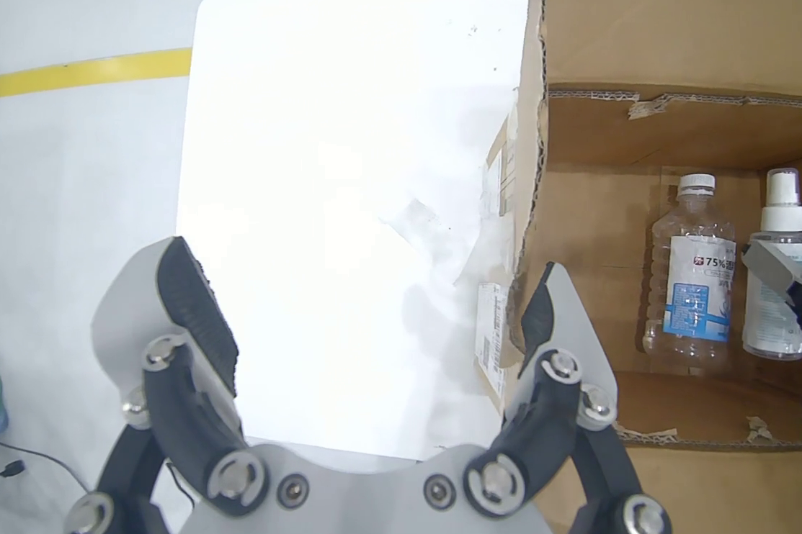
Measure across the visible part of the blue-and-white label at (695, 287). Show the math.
Real span ~ 5.4 cm
Edge pixels: (668, 285), (730, 290)
Span in the image = sqrt((730 - 668)**2 + (290 - 285)**2) = 62 px
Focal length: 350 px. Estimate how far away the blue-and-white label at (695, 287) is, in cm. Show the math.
Distance = focal length * real span / span in the image = 350 * 5.4 / 62 = 30.5 cm
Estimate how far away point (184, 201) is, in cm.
44.5
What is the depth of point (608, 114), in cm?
25.3
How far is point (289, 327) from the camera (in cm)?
41.5
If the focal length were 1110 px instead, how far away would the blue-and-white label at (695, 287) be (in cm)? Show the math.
Distance = focal length * real span / span in the image = 1110 * 5.4 / 62 = 96.7 cm
